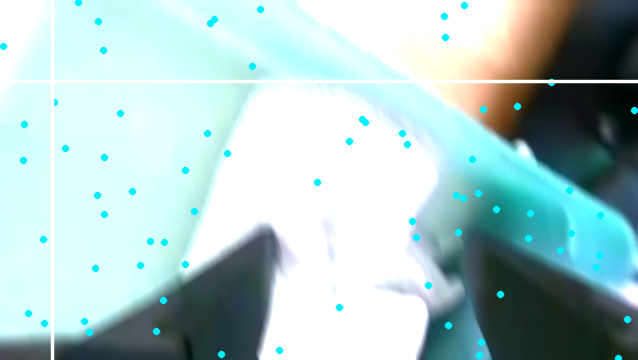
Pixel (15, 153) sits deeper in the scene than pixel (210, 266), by 5cm.
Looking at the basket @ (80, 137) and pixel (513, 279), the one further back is the basket @ (80, 137).
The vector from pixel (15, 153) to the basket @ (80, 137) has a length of 2cm.
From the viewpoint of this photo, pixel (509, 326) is 8cm away.
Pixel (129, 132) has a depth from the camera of 14cm.
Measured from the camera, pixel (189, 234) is 15cm away.
